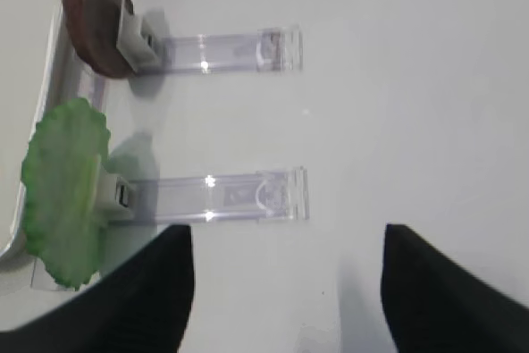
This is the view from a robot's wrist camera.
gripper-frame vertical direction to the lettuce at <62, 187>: down
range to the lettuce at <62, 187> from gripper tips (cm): 18.9
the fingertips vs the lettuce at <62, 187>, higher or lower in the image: lower
